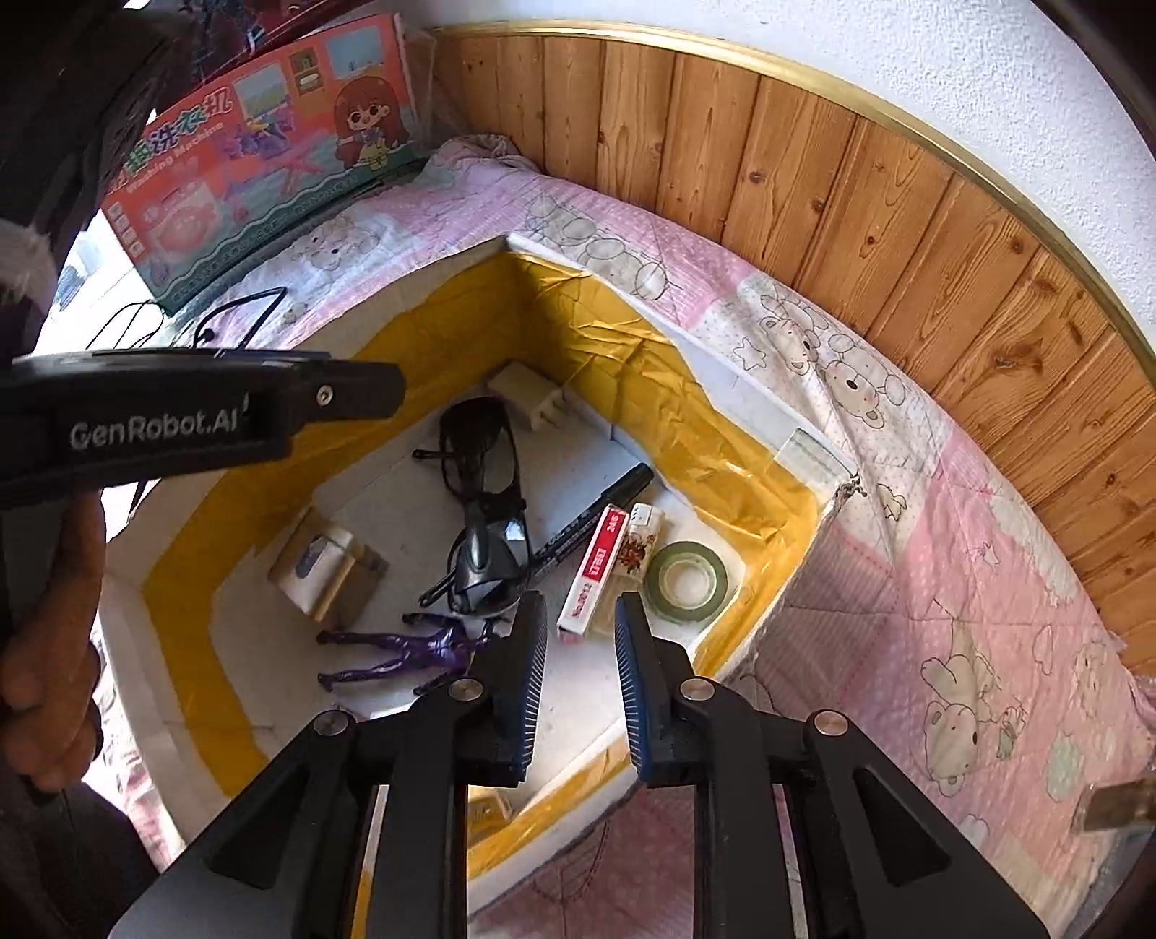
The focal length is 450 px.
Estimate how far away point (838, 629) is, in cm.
23.6
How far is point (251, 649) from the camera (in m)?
0.209
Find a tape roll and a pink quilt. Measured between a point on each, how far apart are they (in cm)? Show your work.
Tape roll: at (684, 581), depth ≈ 24.6 cm
Pink quilt: at (941, 620), depth ≈ 23.4 cm
Offset in the image plane ≈ 20.8 cm
Depth offset = 24.6 - 23.4 = 1.2 cm
Total distance = sqrt(offset in the image plane^2 + depth offset^2) = sqrt(20.8^2 + 1.2^2) = 20.8 cm
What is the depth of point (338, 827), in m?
0.046
